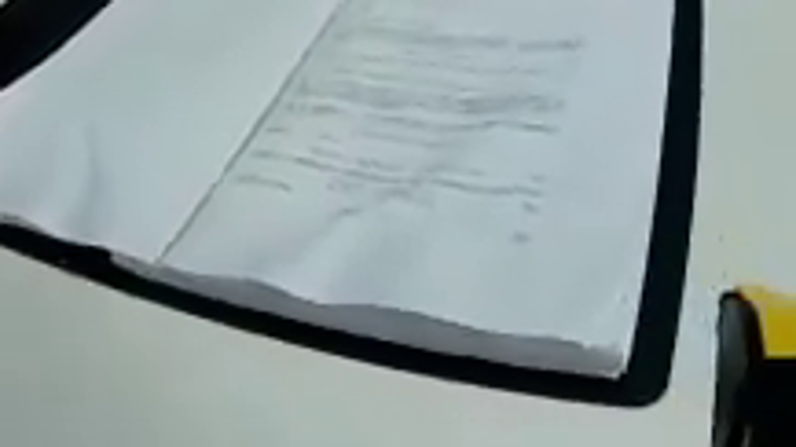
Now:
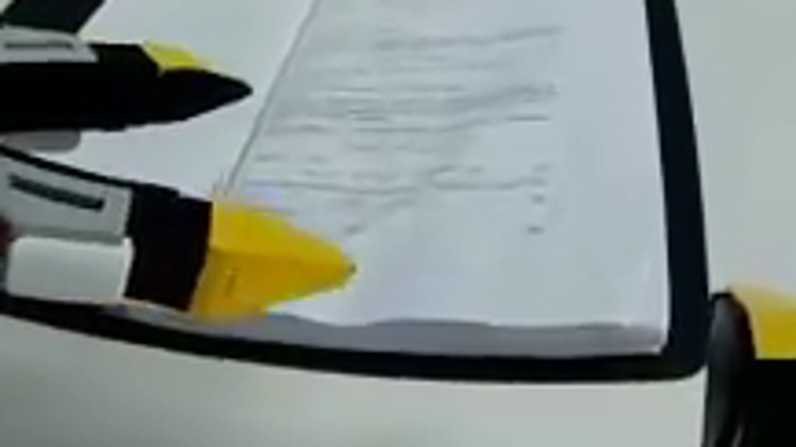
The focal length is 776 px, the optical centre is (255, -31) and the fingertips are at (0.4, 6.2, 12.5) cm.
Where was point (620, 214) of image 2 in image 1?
[606, 234]
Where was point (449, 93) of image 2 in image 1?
[464, 93]
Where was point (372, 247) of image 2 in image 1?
[363, 232]
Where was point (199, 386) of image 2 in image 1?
[195, 348]
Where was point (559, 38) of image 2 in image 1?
[580, 53]
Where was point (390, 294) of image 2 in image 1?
[375, 281]
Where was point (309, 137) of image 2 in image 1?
[323, 117]
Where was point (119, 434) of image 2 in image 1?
[114, 384]
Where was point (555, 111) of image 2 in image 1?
[562, 124]
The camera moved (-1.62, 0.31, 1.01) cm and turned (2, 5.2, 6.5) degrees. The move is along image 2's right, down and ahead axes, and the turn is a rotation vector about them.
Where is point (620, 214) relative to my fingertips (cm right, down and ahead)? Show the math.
In image 1: (606, 234)
Lens distortion: large, but it has little effect on this depth
Without the rotation = (606, 234) rotated by (-2, -5.2, -6.5) degrees = (556, 217)
Shift in x = 556 - 620 = -64 px
Pixels from centre = 556 - 255 = 301 px
Depth = (focal length × move right - pixels from centre × move ahead) / shift = (776 × (-1.62) - 301 × 1.01) / (-64) = (-1257.12 - 304.01) / (-64) = -1561.13 / (-64) = 24.4 cm
Right of the camera ≈ 13.0 cm
Down from the camera ≈ 8.7 cm
Offset = (right, down, depth) - fingertips = (13.0, 8.7, 24.4) - (0.4, 6.2, 12.5) = (12.6, 2.5, 11.9) cm
Between the fingers? no
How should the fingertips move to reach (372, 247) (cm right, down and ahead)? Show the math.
In image 1: (363, 232)
Lens distortion: large, but it has little effect on this depth
Without the rotation = (363, 232) rotated by (-2, -5.2, -6.5) degrees = (324, 250)
Shift in x = 324 - 372 = -48 px
Pixels from centre = 324 - 255 = 69 px
Depth = (focal length × move right - pixels from centre × move ahead) / shift = (776 × (-1.62) - 69 × 1.01) / (-48) = (-1257.12 - 69.69) / (-48) = -1326.81 / (-48) = 27.6 cm
Right of the camera ≈ 4.4 cm
Down from the camera ≈ 10.5 cm
Offset = (right, down, depth) - fingertips = (4.4, 10.5, 27.6) - (0.4, 6.2, 12.5) = (4.0, 4.3, 15.1) cm
Between the fingers? no
